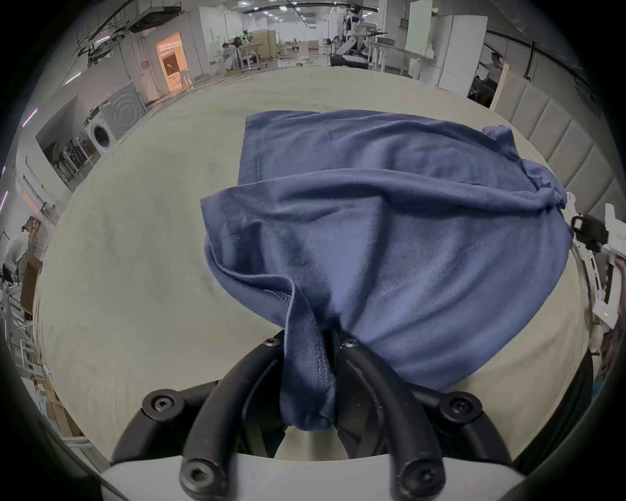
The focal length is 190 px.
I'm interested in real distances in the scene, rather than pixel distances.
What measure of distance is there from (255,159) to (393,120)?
23.4 cm

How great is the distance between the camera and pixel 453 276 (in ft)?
0.455

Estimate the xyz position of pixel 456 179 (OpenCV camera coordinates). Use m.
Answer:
(0.197, -0.099, 0.194)

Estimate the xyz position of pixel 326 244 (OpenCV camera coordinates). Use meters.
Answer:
(0.012, -0.006, 0.161)

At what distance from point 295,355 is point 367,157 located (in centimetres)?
21.8

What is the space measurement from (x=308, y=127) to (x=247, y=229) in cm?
18.6

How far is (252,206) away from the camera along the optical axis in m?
0.175

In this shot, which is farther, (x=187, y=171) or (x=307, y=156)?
(x=307, y=156)

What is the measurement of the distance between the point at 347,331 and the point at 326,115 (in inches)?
11.90

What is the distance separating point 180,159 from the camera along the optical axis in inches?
7.02

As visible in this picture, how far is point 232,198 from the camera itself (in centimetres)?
17.3

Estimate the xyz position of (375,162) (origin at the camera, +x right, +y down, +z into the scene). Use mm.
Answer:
(74, -105, 196)

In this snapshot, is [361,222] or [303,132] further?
[303,132]

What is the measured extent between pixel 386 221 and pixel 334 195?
0.179 ft

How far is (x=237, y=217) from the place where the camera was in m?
0.166

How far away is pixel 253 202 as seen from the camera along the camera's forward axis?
17.6 centimetres

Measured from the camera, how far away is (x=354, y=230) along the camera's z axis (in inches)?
6.24

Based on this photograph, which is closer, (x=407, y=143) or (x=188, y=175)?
(x=188, y=175)

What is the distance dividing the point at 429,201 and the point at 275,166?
17.8cm

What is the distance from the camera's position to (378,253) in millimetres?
150

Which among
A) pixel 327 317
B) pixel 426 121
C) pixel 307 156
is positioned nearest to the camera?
pixel 327 317

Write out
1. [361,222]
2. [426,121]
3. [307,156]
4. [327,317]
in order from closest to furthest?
[327,317] → [361,222] → [307,156] → [426,121]

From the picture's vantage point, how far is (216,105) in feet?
0.903
